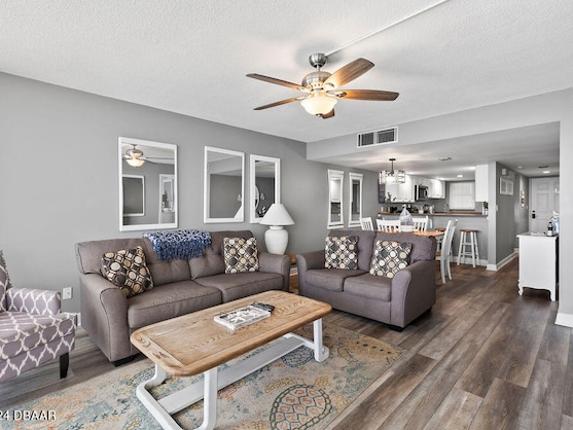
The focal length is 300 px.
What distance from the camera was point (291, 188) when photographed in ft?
17.9

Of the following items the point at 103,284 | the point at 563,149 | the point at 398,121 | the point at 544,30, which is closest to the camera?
the point at 544,30

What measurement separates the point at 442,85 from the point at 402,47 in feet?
3.14

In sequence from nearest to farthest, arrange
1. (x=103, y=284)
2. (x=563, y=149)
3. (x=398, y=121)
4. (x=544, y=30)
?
(x=544, y=30)
(x=103, y=284)
(x=563, y=149)
(x=398, y=121)

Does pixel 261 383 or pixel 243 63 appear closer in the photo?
pixel 261 383

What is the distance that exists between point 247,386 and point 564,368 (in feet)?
7.81

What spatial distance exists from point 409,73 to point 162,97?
2581mm

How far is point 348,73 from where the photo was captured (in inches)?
80.6

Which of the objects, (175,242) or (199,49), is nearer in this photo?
(199,49)

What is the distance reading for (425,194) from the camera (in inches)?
337

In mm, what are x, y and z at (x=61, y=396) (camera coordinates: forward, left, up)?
(2054, 1476, -1193)

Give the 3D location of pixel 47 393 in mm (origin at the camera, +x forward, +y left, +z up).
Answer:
(2090, 1589, -1192)

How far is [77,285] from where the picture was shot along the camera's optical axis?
3264 mm

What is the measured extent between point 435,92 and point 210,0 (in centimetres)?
238

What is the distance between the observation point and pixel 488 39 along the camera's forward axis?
2.10 meters

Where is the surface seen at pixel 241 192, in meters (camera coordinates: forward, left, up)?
(4.73, 0.69, 0.34)

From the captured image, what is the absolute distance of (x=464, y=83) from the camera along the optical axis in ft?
9.44

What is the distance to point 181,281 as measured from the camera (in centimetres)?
338

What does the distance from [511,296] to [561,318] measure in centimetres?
99

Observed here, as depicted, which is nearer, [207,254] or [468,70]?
[468,70]

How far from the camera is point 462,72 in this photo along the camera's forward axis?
2.64 meters

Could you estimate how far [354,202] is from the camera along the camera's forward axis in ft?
23.0

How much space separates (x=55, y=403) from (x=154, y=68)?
2.60 m
